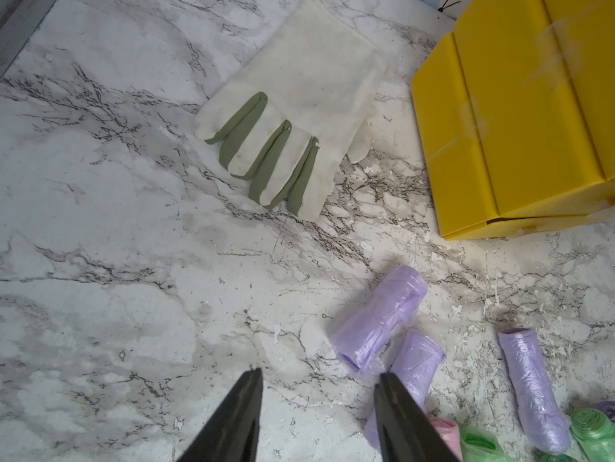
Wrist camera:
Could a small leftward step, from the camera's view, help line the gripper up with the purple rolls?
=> no
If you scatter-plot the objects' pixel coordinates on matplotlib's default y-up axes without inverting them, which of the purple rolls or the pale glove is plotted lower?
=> the pale glove
